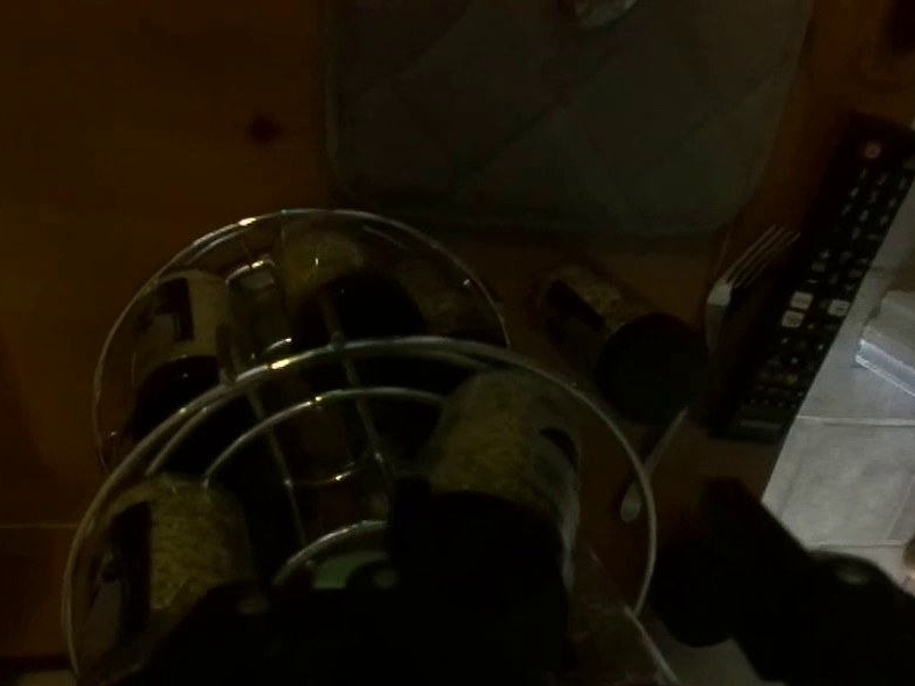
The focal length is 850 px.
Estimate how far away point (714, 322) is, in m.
0.435
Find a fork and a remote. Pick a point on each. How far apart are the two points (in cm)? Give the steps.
Fork: at (769, 247), depth ≈ 41.1 cm
Remote: at (883, 149), depth ≈ 38.6 cm
Gap across the image ≈ 5.7 cm
Depth gap = 41.1 - 38.6 = 2.5 cm
Distance = √(gap across the image² + depth gap²) = √(5.7² + 2.5²) = 6.2 cm
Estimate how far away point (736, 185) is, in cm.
39.3
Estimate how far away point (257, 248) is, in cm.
34.1
